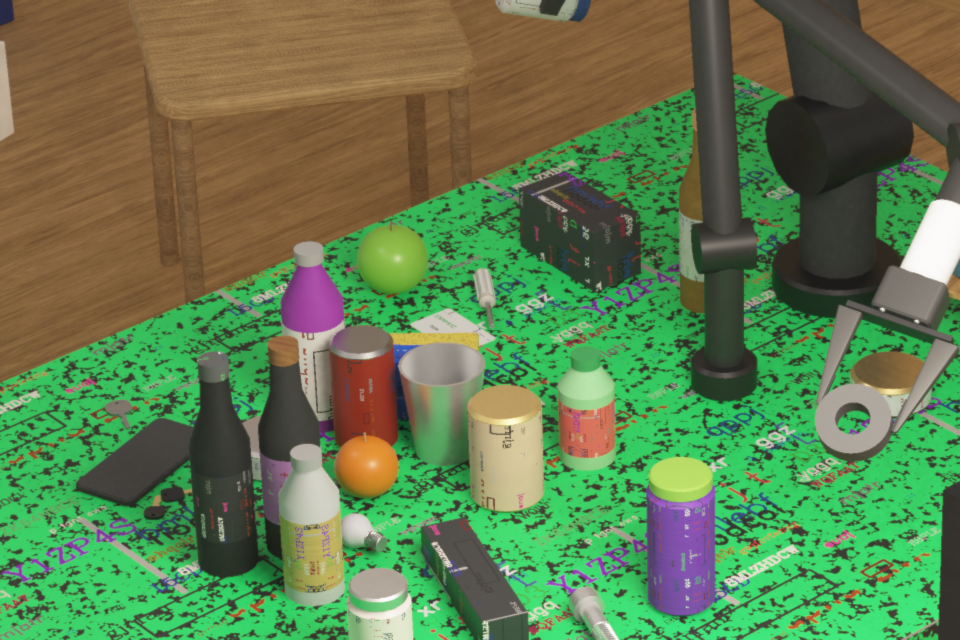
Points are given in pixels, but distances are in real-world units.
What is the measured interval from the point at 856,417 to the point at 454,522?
47.8cm

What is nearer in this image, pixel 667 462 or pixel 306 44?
pixel 667 462

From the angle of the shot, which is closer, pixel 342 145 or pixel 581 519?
pixel 581 519

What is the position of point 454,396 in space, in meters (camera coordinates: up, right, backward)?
(-0.077, -0.026, -3.864)

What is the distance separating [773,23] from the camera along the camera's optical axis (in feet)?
20.739

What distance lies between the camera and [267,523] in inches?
148.47

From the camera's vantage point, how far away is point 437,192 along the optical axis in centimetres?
584.9

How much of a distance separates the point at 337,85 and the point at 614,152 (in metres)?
0.749

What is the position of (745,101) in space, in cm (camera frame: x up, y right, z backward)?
(26.3, 31.9, -460.3)

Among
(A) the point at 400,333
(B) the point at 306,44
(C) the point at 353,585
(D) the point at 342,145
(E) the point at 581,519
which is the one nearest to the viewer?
(C) the point at 353,585

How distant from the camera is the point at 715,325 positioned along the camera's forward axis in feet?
13.047

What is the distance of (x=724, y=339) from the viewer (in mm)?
3982

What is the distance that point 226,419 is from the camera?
3.680 meters

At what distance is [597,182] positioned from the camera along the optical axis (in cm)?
443.7

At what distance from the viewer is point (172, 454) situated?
3937 millimetres

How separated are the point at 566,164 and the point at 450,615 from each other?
3.054 ft

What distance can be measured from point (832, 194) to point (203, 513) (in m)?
0.817
